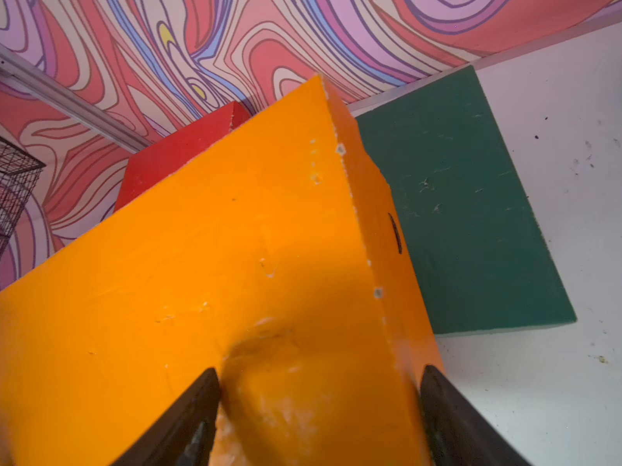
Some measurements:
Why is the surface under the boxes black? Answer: The surface under the boxes isn't black; it is a whitish color.
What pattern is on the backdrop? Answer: It has a colorful pattern of wavy, swirling bands.
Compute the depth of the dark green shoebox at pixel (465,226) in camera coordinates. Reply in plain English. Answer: 234 mm.
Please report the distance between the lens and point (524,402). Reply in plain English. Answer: It's 260 mm away.
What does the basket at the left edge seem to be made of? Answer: It seems to be made of dark wire mesh.
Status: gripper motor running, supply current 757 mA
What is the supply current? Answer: The supply current is 757 mA.
